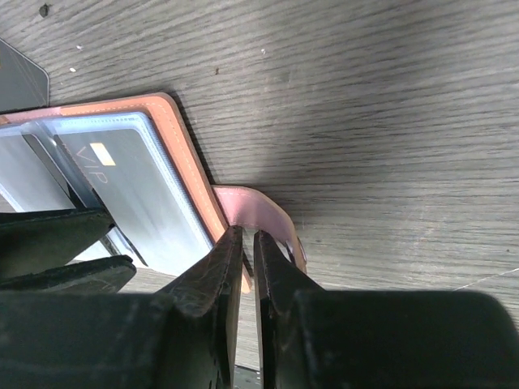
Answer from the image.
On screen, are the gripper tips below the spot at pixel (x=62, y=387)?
no

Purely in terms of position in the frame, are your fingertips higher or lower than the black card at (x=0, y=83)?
lower

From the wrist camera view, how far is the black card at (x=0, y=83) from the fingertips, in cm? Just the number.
12.8

